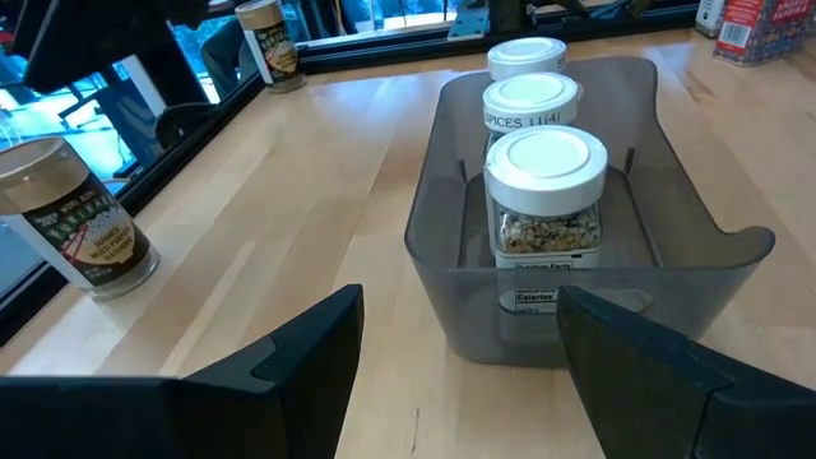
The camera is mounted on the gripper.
If arms enter from the left and right edges of the photo and the nearer arm always does the grasp, should the right arm take the grey tray seen at column 670, row 253?
1. yes
2. no
1.
If the tan lid seen at column 43, row 170 stays put and the white-lidded jar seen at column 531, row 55 is nudged so they touch, which way is the white-lidded jar nudged, left or right, as the camera sees it?
1. right
2. left
2.
If the white-lidded jar and the tan lid seen at column 43, row 170 got mixed up and traded places, where would the tan lid seen at column 43, row 170 sit relative to the white-lidded jar afterward, right or left?
1. left
2. right
2.
If a level laser beam moves downward across the image from its top, which of the white lid seen at column 545, row 163 or the white-lidded jar does it cross first?
1. the white lid
2. the white-lidded jar
2.
With focus locked on the white-lidded jar, does the white lid seen at column 545, row 163 sit in front of the focus or behind the focus?
1. in front of the focus
2. behind the focus
1.
